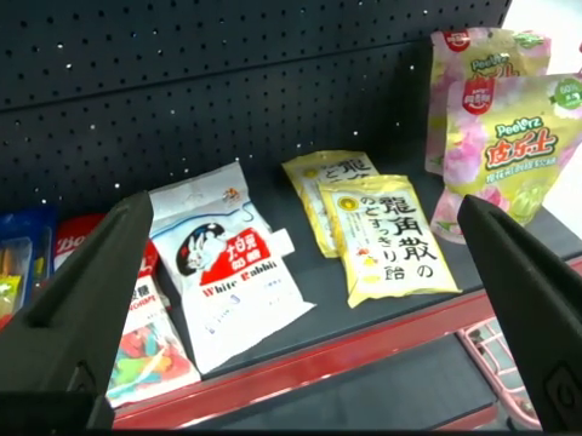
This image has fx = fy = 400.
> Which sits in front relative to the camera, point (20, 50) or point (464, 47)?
point (20, 50)
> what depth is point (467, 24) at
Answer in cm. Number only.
57
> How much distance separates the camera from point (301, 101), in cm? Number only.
56
